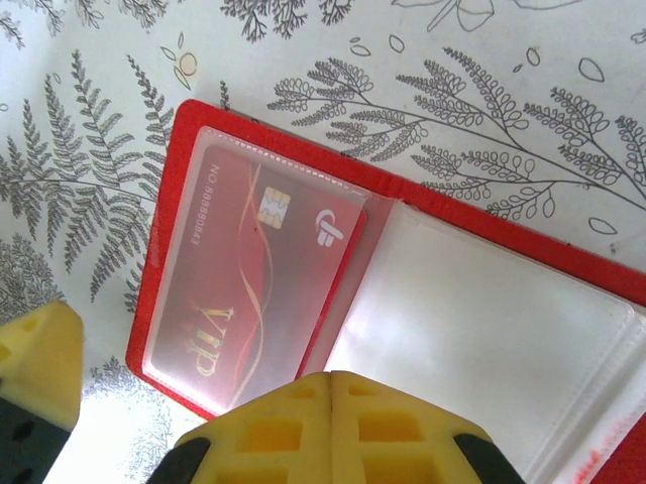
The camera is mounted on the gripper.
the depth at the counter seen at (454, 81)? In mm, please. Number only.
103
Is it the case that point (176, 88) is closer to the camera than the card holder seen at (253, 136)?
No
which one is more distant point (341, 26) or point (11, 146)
point (11, 146)
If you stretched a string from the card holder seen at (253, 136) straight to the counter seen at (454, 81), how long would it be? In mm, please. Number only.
58
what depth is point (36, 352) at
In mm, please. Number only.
118
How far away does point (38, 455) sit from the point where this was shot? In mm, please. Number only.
121
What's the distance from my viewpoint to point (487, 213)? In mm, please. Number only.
104
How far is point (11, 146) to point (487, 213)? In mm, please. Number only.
203
